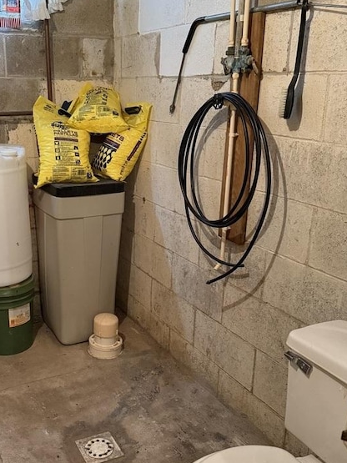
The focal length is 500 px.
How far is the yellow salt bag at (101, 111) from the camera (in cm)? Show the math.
Endpoints: (68, 123), (126, 123)
True span ≈ 31.6 cm
Apparent span = 126 − 68 = 58 px
Depth = focal length × true span / apparent span = 500 × 31.6 / 58 = 272.4 cm
